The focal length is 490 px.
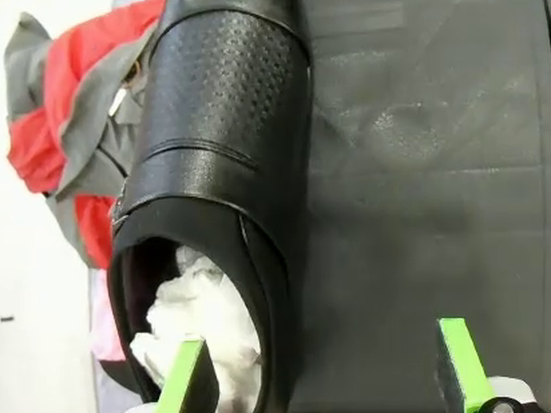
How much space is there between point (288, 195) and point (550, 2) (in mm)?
171

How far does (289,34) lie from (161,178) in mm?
90

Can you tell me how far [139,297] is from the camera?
20.4 cm

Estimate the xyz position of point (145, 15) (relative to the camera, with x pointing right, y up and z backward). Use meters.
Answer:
(-0.166, 0.238, -0.563)

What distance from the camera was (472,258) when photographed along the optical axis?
235 millimetres

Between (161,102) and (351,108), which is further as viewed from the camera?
(351,108)

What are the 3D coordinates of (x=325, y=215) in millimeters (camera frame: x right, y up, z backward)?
(26, -5, -254)

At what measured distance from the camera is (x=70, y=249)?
154.3cm

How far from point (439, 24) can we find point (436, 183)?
8.3cm

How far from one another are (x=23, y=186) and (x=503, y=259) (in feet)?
5.919

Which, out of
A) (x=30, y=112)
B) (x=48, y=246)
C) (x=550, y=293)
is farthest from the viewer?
(x=48, y=246)

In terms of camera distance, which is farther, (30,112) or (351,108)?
(30,112)

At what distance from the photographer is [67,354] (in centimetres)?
148.5

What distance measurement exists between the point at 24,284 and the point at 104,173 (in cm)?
122.1

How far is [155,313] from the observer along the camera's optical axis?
0.666 ft

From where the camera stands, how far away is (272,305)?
181 millimetres

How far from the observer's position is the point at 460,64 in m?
0.226

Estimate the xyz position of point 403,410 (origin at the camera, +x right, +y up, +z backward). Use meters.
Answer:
(0.070, -0.116, -0.250)

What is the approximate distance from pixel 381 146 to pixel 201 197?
10.5 centimetres

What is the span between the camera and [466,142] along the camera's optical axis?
0.230 meters

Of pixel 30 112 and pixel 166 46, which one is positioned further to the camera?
pixel 30 112

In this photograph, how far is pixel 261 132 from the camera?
7.86 inches

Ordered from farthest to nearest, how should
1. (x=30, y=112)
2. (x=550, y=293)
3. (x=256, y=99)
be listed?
(x=30, y=112), (x=550, y=293), (x=256, y=99)
